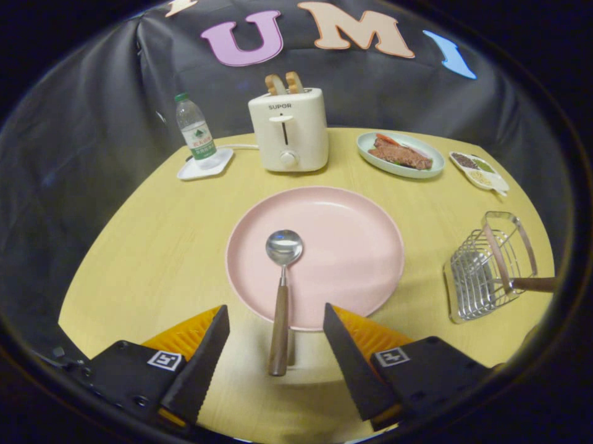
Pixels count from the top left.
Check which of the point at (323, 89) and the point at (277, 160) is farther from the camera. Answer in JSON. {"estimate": "point at (323, 89)"}
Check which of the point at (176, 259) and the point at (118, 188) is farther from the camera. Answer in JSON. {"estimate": "point at (118, 188)"}
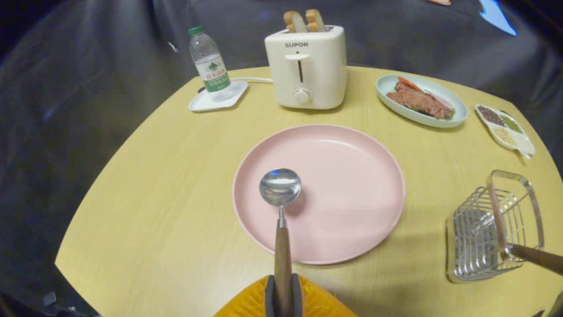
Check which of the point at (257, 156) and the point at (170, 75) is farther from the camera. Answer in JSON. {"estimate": "point at (170, 75)"}
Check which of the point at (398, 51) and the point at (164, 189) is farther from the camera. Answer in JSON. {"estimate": "point at (398, 51)"}
